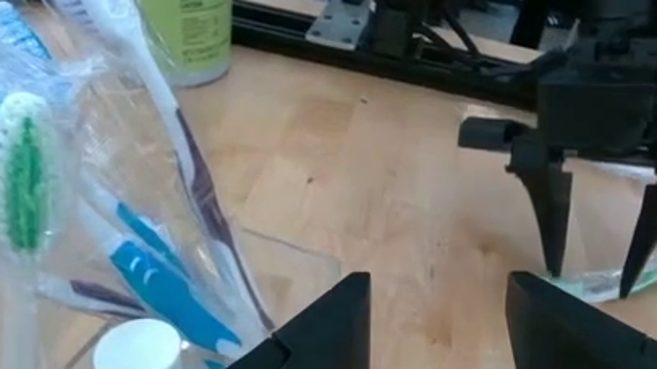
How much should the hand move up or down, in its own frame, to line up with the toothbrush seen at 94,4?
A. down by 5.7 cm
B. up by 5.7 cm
B. up by 5.7 cm
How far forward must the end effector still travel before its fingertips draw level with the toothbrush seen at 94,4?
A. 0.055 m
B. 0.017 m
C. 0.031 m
A. 0.055 m
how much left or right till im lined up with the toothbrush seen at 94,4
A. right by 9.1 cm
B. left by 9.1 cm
B. left by 9.1 cm
